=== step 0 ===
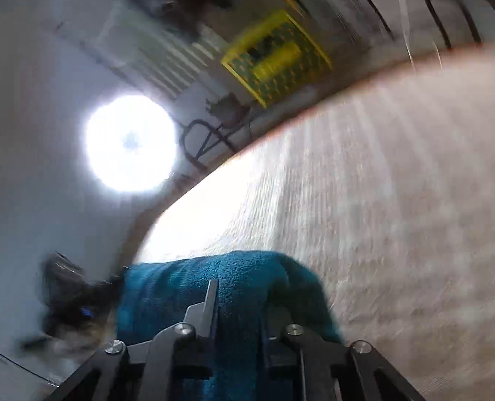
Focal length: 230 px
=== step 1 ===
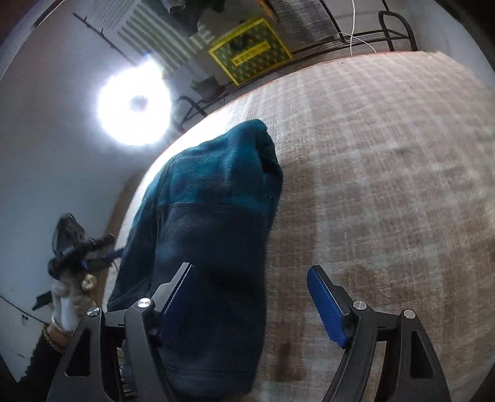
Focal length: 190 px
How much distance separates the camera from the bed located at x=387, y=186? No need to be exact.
Along the camera's viewing axis, the bed located at x=387, y=186 is 16 cm out.
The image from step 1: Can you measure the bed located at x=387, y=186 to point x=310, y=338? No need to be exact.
The direct distance between the bed located at x=387, y=186 and point x=310, y=338 works out to 16 cm.
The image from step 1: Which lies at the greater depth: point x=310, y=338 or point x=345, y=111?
Checking point x=310, y=338 against point x=345, y=111, the farther from the camera turns out to be point x=345, y=111.
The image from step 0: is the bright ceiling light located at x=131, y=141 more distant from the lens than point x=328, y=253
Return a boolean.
True
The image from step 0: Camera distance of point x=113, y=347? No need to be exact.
The depth of point x=113, y=347 is 6 cm.
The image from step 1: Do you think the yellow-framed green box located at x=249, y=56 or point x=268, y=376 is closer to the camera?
The nearer to the camera, of the yellow-framed green box located at x=249, y=56 and point x=268, y=376, is point x=268, y=376.
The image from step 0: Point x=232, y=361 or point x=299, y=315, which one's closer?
Looking at point x=299, y=315 and point x=232, y=361, what sits nearer the lens is point x=232, y=361.
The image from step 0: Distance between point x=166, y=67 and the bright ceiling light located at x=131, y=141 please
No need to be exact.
Taking depth into account, point x=166, y=67 and the bright ceiling light located at x=131, y=141 are 46 cm apart.
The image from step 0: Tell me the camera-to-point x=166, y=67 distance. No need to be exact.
The camera is separated from point x=166, y=67 by 87 cm.
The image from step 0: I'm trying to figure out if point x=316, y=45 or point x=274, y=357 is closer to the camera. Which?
Between point x=316, y=45 and point x=274, y=357, the one closer to the camera is point x=274, y=357.
